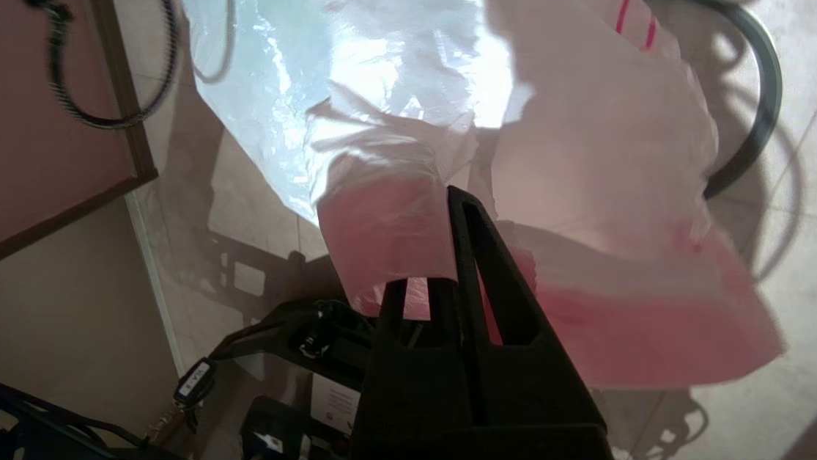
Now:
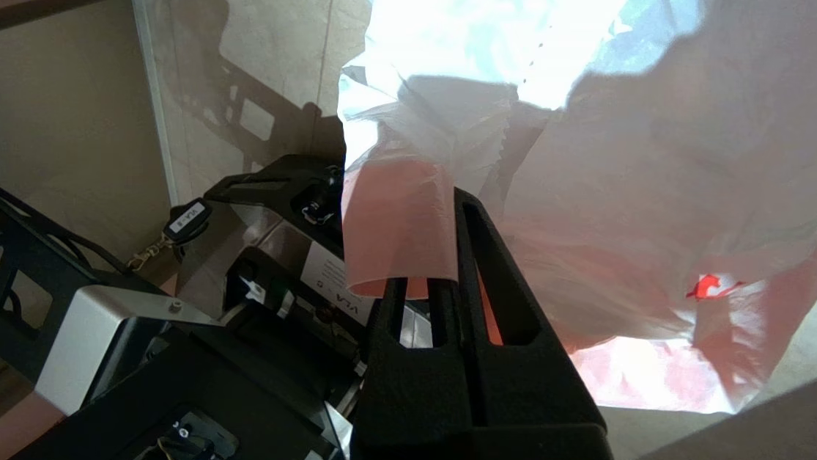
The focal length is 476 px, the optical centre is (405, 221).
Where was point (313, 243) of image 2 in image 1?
[315, 376]
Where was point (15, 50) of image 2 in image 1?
[28, 267]
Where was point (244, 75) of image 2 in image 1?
[231, 241]
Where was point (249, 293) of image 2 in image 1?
[267, 448]
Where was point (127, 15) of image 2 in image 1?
[124, 215]
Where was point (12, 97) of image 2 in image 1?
[25, 309]
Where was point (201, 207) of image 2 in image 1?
[206, 366]
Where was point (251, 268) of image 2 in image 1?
[264, 421]
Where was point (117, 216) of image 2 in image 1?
[128, 404]
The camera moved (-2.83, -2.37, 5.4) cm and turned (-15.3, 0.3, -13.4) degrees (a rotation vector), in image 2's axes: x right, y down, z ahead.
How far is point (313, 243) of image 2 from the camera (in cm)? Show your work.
In image 1: (315, 376)
Lens distortion: small
Without the rotation = (315, 376) rotated by (15.3, -0.3, 13.4) degrees = (299, 221)
Shift in y = 221 - 243 = -22 px
Pixels from centre = 221 - 221 = 0 px
Depth = (focal length · move down - pixels from centre · move ahead) / shift = (476 · (-2.37) - 0 · 5.4) / (-22) = (-1128.12 - 0) / (-22) = -1128.12 / (-22) = 51.3 cm
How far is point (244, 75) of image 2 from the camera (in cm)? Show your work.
In image 1: (231, 241)
Lens distortion: small
Without the rotation = (231, 241) rotated by (15.3, -0.3, 13.4) degrees = (237, 70)
Shift in x = 237 - 244 = -7 px, too small to triangulate
Depth by eye ≈ 78.5 cm
